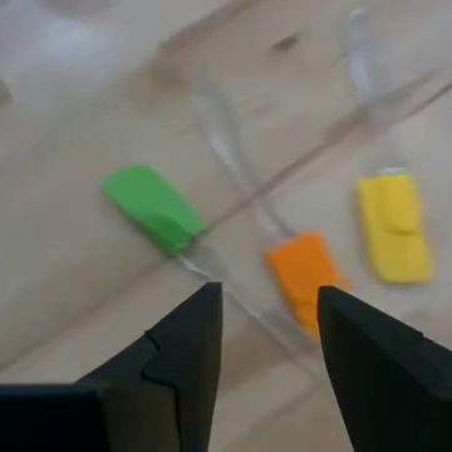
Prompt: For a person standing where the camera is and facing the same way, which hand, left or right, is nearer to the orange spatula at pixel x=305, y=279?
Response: Right

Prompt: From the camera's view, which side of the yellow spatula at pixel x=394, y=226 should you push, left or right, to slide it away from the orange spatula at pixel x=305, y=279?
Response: Left

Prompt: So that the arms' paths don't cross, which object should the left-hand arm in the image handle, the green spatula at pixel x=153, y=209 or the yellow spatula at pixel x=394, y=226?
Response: The green spatula

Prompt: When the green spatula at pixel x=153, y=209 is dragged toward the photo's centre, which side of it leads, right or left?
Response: Right

